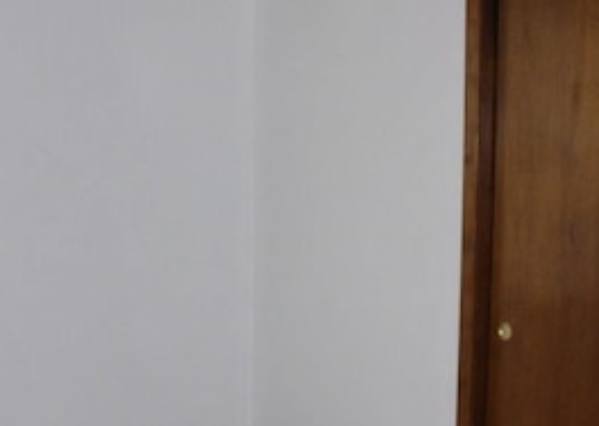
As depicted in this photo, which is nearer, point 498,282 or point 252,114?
point 498,282

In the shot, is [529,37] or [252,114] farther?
[252,114]

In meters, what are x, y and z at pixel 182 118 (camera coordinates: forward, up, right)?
(4.39, 0.33, -0.41)

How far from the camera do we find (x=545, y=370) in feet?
12.3

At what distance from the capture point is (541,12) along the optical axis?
3.72m

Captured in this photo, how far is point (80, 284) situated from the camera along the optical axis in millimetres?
4165

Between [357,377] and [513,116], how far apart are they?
3.38 feet

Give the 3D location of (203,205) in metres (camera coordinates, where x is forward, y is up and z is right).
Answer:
(4.48, 0.03, -0.35)

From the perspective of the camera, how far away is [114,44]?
4200mm

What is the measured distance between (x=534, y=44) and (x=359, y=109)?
26.2 inches

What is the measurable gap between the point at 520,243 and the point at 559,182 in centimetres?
22

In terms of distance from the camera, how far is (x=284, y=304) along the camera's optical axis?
450cm

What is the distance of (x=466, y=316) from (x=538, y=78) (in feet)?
2.39

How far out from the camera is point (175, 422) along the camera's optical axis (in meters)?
4.44

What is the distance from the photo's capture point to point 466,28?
384cm

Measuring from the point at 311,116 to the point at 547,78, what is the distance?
3.04ft

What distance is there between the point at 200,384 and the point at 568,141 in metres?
1.62

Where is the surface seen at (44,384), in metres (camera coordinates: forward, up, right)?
(4.09, -0.57, -0.85)

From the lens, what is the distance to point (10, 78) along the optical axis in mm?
3953

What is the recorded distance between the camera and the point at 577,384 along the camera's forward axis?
3.65m
